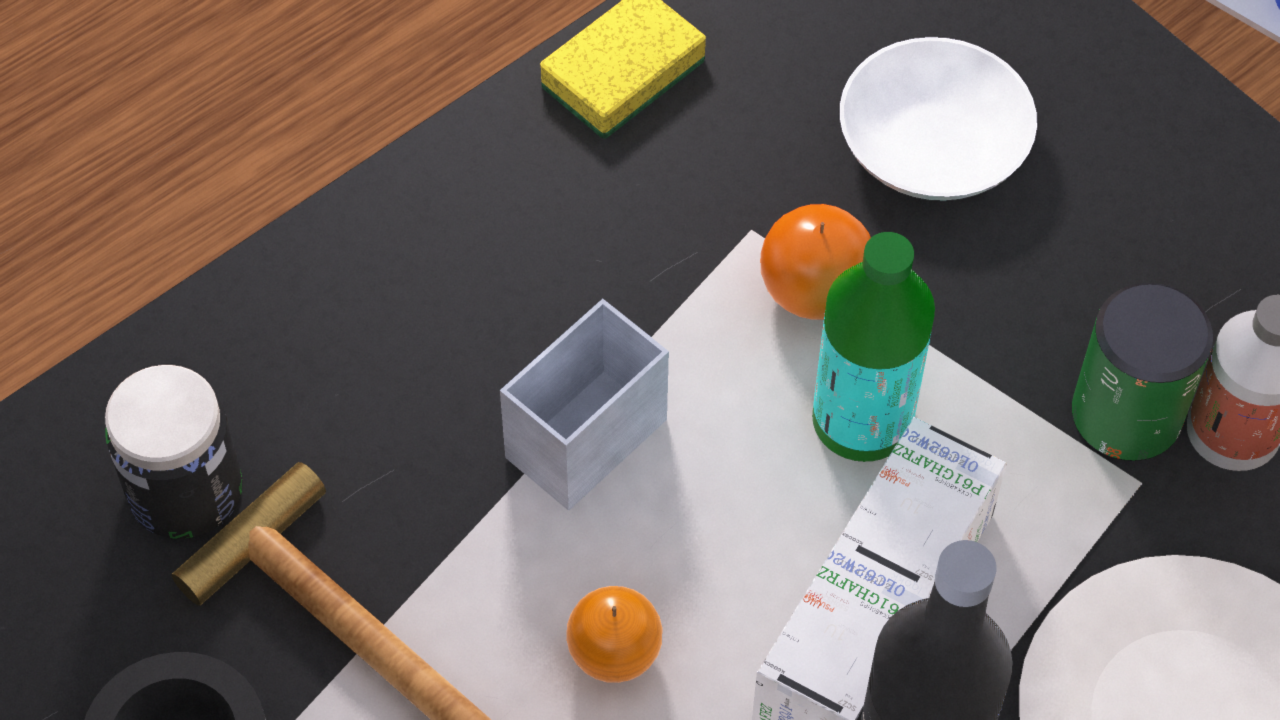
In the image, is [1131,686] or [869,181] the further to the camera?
[869,181]

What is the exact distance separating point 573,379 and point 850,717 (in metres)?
0.312

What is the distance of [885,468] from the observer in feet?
5.267

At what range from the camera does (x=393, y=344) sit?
5.704 ft

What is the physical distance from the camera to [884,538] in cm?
158.0

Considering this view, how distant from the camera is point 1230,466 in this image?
1.688 meters

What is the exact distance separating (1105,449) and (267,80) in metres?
1.446

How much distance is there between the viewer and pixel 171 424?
1585mm

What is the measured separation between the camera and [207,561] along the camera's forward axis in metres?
1.621

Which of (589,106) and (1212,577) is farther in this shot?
(589,106)

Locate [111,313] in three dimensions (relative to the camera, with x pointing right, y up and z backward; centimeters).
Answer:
(-56.1, 4.9, -272.0)

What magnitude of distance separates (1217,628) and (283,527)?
23.60 inches

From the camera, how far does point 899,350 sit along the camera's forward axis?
1.573 m

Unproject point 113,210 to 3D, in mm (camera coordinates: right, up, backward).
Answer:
(-573, 163, -2789)

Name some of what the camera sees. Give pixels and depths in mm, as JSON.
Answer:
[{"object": "sponge", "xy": [622, 63], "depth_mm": 1827}]

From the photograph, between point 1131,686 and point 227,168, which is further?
point 227,168

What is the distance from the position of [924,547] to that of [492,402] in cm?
31.9

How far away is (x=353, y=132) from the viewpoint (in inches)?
111.98
